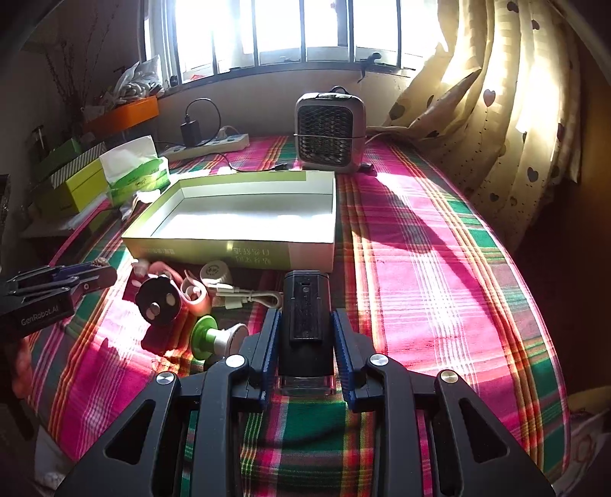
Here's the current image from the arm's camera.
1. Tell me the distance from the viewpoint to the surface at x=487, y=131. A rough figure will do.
18 in
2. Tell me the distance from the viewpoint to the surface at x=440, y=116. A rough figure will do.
16 in
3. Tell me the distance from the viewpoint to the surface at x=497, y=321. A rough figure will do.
6 in
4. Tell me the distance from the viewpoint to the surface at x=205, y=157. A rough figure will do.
20 in
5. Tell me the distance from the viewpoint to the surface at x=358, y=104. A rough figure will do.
11 in
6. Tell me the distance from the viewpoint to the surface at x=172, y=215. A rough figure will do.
12 in
